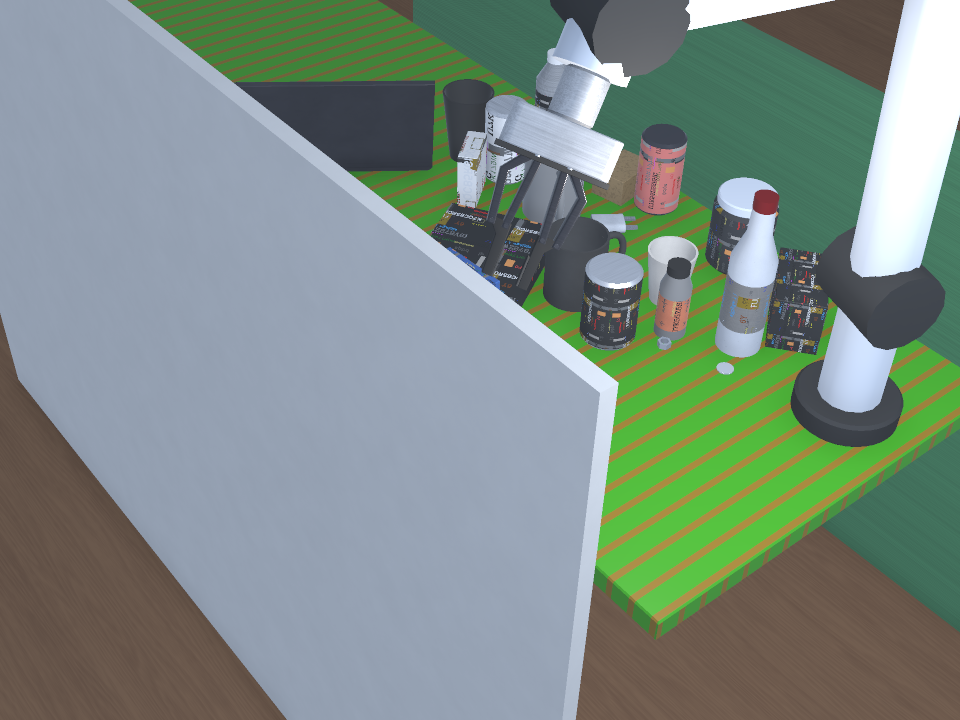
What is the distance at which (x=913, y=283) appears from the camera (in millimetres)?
1440

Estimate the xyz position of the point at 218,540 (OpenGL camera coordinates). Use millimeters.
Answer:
(-410, -283, -2060)

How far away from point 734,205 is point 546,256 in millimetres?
265

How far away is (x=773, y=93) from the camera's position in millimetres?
2173

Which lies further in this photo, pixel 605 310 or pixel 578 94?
pixel 605 310

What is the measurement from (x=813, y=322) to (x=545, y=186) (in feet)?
1.432

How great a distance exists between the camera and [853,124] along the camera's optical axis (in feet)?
6.778

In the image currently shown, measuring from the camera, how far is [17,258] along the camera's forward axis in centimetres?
236.0

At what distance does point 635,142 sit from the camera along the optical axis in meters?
2.500

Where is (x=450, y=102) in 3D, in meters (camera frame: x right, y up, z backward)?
(-0.044, 0.387, -1.975)

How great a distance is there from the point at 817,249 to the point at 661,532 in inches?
36.42

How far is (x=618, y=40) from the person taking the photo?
4.003 ft

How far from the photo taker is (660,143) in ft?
6.154

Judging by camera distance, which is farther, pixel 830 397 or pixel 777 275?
pixel 777 275

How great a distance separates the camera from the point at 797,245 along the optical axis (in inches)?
89.34

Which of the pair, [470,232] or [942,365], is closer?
[942,365]

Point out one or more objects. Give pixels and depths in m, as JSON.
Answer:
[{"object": "mug", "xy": [573, 264], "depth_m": 1.723}]

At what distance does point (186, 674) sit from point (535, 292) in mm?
947
